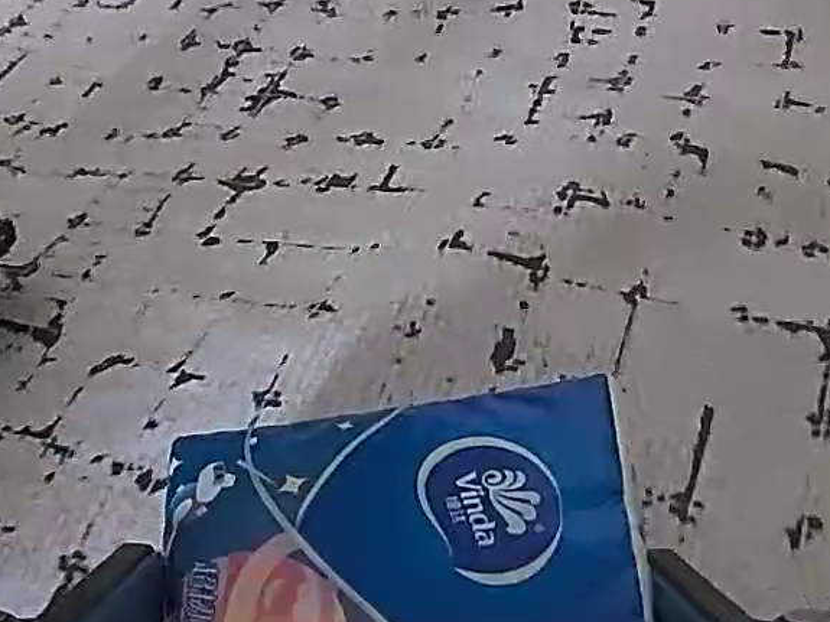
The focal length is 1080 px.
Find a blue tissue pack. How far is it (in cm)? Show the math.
Location: (412, 554)
Edge pixels: (165, 606), (646, 548)
Size in the image = √((646 - 165)² + (606 - 548)²) = 484 px
Real size ≈ 6.0 cm
Distance from the camera = focal length × real size / size in the image = 1080 × 6.0 / 484 = 13.4 cm
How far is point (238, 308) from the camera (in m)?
0.22
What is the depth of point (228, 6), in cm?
32.9
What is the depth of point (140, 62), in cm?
31.5
